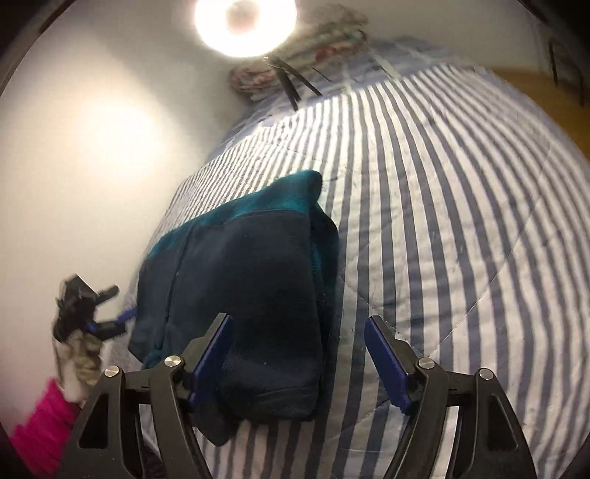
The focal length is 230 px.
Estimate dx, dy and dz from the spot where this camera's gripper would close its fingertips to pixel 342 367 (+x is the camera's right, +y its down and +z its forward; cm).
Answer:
(4.1, 6.4, 4.8)

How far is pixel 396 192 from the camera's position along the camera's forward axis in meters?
0.243

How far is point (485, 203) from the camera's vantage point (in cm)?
17.0

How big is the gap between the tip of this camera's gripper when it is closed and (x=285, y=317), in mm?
38

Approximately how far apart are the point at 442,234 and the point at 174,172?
86.7 centimetres

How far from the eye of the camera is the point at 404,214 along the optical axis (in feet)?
0.730

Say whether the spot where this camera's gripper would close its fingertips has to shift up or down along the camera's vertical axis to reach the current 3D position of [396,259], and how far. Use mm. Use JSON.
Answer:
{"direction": "up", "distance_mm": 30}

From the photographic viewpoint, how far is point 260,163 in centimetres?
48.6

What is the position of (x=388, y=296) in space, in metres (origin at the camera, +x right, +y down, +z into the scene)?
(0.085, 0.039, 0.189)

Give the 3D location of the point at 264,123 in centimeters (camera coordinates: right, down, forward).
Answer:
(-10.0, -44.1, 67.2)

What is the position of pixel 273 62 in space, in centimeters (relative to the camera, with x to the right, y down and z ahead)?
(-6.4, -59.5, 51.2)

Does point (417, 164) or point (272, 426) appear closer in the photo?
point (272, 426)

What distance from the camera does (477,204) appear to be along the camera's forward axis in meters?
0.176

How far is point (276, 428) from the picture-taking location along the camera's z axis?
0.566 ft

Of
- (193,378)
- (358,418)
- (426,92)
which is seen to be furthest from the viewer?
(426,92)

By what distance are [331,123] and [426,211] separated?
324mm

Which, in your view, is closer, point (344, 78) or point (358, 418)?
point (358, 418)

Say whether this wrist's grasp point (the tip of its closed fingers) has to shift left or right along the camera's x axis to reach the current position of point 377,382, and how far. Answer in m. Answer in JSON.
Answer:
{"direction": "right", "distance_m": 0.066}

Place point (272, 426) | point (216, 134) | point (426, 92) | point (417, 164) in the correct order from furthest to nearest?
point (216, 134)
point (426, 92)
point (417, 164)
point (272, 426)

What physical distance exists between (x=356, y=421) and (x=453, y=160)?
308mm

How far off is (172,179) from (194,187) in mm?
176

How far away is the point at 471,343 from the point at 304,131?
503 millimetres

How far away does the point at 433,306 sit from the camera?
0.522ft

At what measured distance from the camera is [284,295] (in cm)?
16.9

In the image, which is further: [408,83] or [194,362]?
[408,83]

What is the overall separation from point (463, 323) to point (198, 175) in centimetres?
78.9

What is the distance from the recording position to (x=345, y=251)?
239mm
